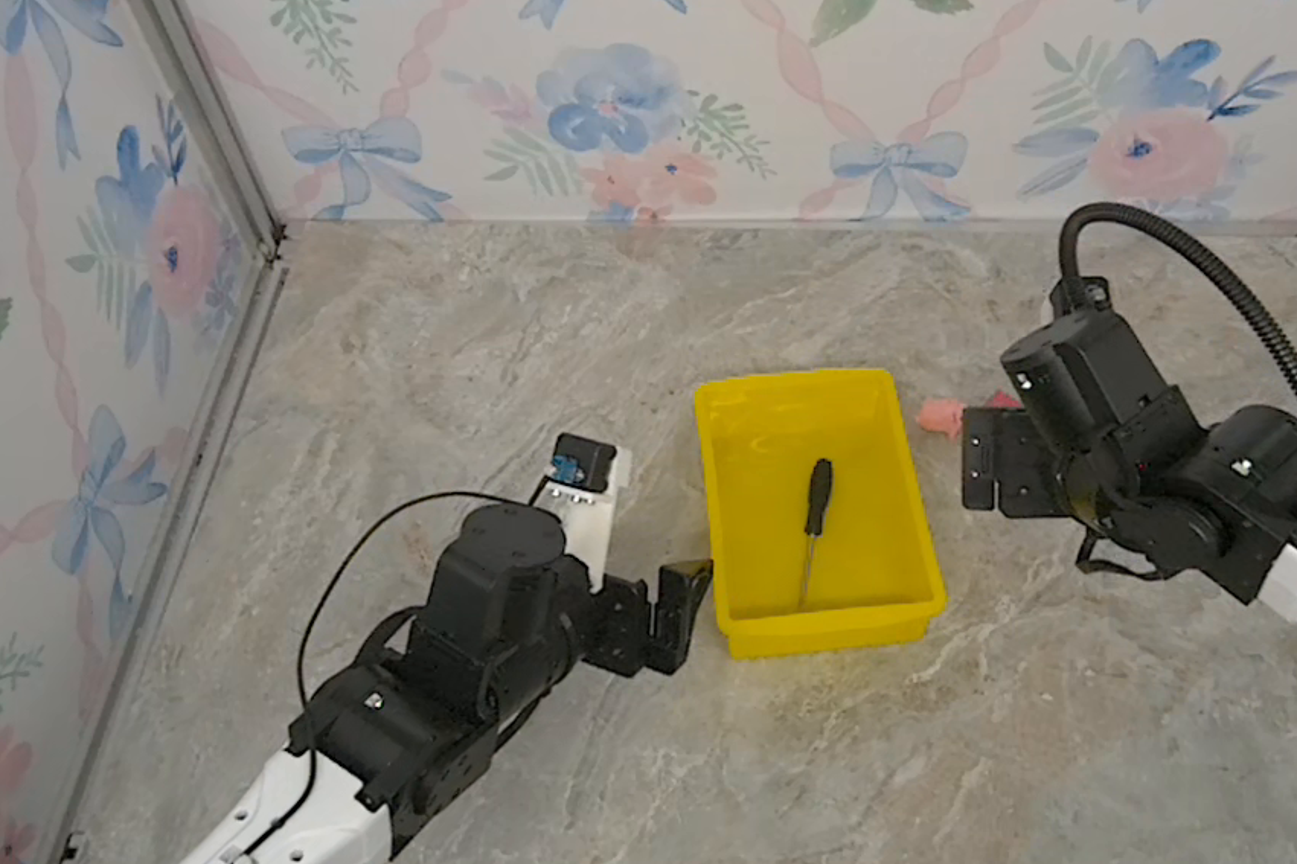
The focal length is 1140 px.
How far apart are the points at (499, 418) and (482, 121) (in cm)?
30.9
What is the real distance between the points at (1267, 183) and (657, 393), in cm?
68.9
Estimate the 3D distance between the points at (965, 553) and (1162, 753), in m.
0.22
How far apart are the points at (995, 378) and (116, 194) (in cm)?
81.4
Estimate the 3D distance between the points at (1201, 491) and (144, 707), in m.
0.81
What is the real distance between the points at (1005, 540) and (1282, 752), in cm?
26.4
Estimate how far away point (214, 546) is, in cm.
99.6
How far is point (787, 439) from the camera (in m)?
1.06
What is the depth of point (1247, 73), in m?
1.12
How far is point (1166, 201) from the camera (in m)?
1.24
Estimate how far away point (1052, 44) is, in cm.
109.6
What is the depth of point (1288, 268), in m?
1.19
